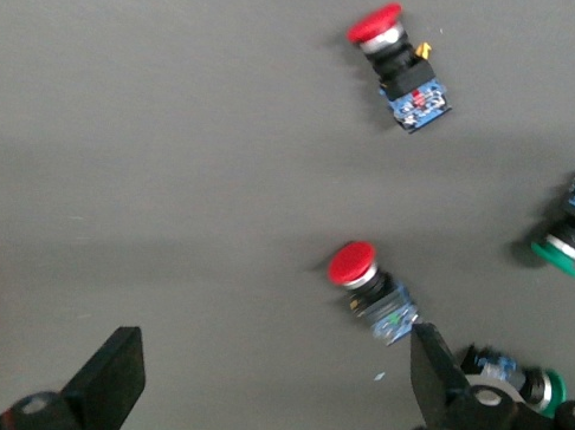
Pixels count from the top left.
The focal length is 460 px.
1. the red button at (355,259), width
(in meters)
0.039 m.
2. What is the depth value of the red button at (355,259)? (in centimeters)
32.7 cm.
